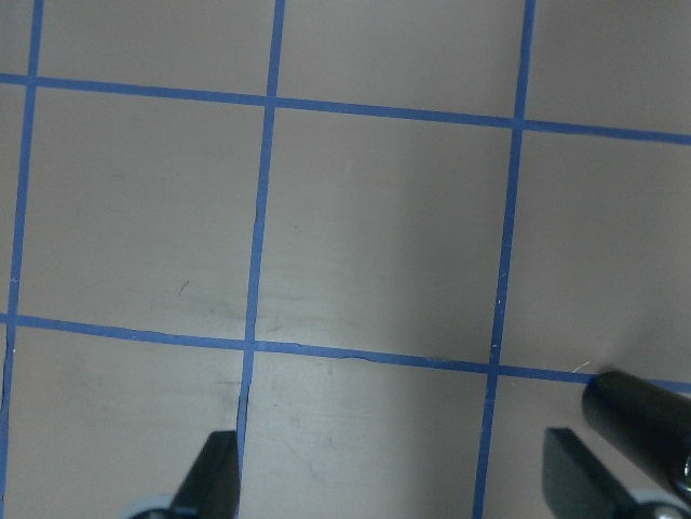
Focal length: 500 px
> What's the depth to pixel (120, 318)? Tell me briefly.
In camera coordinates, pixel (120, 318) has a depth of 496 mm.
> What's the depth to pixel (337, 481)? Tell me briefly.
In camera coordinates, pixel (337, 481) has a depth of 495 mm.
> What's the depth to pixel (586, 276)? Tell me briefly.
In camera coordinates, pixel (586, 276) has a depth of 483 mm.
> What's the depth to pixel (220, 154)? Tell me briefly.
In camera coordinates, pixel (220, 154) has a depth of 489 mm.
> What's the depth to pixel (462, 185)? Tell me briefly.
In camera coordinates, pixel (462, 185) has a depth of 484 mm.
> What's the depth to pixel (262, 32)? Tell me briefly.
In camera coordinates, pixel (262, 32) has a depth of 484 mm.
